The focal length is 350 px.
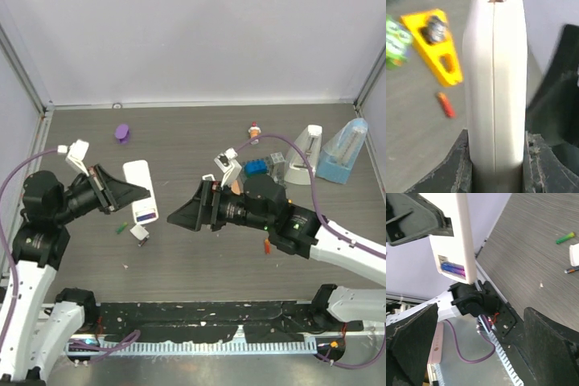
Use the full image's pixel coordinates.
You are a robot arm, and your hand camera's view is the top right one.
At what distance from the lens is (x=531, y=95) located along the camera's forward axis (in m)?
0.816

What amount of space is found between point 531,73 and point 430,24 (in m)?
0.344

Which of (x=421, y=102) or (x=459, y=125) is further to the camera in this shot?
(x=459, y=125)

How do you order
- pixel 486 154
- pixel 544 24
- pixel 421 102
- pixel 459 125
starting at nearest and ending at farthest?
pixel 486 154, pixel 421 102, pixel 459 125, pixel 544 24

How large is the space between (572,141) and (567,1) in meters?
0.610

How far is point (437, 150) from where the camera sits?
0.537 metres

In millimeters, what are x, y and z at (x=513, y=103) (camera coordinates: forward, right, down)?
(94, 8, 2)

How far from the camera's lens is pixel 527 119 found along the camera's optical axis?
26.0cm

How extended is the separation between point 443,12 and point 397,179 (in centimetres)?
31.7

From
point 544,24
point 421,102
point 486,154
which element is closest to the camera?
point 486,154

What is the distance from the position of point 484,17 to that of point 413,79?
46.3cm

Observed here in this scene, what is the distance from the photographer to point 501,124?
97mm

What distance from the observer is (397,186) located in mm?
466

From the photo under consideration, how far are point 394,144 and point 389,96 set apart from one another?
0.068m

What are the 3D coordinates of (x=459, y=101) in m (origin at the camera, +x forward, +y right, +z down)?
(0.609, -0.037, 0.008)

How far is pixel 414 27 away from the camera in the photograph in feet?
1.812

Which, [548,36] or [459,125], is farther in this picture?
[548,36]

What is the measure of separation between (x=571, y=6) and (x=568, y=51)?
0.597 metres

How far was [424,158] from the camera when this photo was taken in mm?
514

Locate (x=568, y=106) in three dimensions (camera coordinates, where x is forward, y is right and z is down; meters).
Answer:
(0.288, 0.072, 0.008)

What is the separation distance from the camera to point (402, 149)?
1.603ft

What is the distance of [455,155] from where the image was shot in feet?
0.371

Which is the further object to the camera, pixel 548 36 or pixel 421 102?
pixel 548 36
